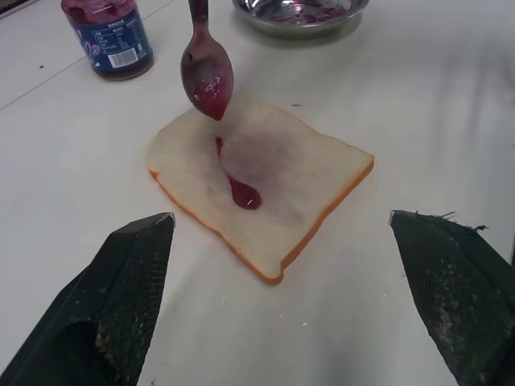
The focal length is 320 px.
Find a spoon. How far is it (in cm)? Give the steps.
Position in the image: (208, 80)
Edges: (181, 60), (229, 60)
Size in pixels = 229 - 181 = 48 px
Actual size: about 2.6 cm
Distance from the camera = focal length * actual size / size in pixels = 320 * 2.6 / 48 = 17.3 cm
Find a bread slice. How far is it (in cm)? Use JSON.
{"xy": [273, 173], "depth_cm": 20.9}
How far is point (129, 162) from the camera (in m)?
0.233
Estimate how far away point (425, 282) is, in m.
0.082
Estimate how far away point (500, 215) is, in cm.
19.3
